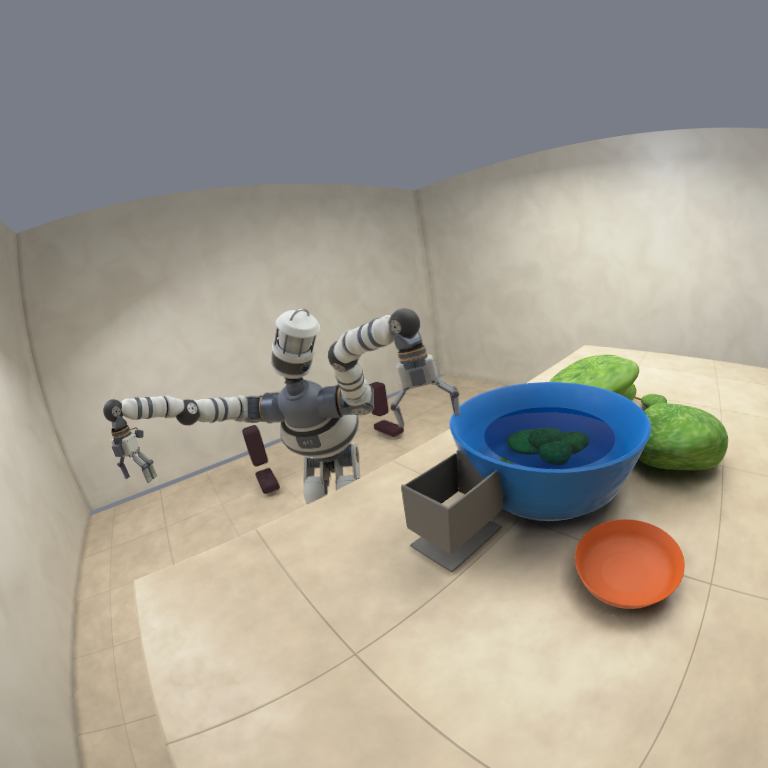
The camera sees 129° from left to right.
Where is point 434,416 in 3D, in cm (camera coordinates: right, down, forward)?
(50.8, 32.7, 338.9)

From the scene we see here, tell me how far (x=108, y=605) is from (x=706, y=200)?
513.5cm

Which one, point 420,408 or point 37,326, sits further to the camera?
point 420,408

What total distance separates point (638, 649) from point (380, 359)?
386.6cm

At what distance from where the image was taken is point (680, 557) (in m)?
0.421

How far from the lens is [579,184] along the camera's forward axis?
2.474 meters

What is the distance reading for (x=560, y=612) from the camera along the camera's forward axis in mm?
461

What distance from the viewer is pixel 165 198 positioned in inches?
90.49

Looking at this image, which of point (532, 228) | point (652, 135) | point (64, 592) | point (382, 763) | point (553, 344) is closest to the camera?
point (382, 763)

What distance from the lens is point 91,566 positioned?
4.963ft

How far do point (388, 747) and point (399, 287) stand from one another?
13.804ft

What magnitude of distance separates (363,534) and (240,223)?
10.075 feet

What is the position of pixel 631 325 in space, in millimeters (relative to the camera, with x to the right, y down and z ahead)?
(2306, -545, 2557)

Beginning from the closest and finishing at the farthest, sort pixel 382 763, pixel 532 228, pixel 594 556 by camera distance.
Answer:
pixel 382 763
pixel 594 556
pixel 532 228

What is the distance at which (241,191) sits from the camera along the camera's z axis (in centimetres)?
273.3

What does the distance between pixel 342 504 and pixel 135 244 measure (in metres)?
2.874

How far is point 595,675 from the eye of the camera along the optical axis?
31.7cm

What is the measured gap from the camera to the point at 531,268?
3.225m

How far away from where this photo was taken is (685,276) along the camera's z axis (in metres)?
1.997

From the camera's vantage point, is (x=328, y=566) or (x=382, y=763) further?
(x=328, y=566)

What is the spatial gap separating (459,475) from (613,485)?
0.366 m

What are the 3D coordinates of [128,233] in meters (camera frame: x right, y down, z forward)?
(-2.214, -1.304, 2.161)

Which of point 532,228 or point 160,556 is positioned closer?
point 160,556
